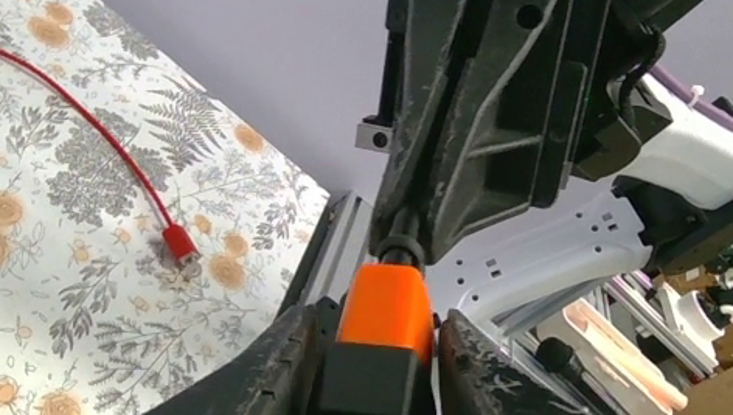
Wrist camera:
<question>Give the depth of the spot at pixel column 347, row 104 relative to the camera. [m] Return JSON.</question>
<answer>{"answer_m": 0.829}</answer>
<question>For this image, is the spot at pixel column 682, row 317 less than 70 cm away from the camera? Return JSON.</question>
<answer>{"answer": false}</answer>
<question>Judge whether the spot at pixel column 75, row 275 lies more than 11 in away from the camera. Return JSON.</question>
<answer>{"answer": true}</answer>
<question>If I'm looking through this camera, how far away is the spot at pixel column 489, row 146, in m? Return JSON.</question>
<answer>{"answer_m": 0.204}</answer>
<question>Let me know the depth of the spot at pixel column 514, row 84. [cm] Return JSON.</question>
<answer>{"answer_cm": 22.0}</answer>
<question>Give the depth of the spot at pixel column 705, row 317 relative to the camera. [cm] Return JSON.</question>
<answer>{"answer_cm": 138.7}</answer>
